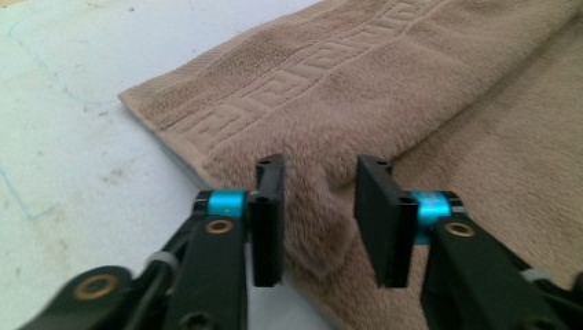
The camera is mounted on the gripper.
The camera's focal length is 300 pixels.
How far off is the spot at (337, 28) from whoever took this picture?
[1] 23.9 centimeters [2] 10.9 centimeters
[1] 23.9 centimeters
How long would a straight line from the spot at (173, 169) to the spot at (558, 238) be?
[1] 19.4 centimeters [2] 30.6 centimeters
[1] 19.4 centimeters
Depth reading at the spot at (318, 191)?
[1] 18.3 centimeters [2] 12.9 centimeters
[2] 12.9 centimeters
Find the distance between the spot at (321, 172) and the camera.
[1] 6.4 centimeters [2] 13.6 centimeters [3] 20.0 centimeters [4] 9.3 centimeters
[2] 13.6 centimeters
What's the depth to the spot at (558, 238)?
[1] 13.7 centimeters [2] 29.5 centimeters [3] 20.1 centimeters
[1] 13.7 centimeters
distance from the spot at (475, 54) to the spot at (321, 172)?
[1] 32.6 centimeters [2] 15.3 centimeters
[2] 15.3 centimeters
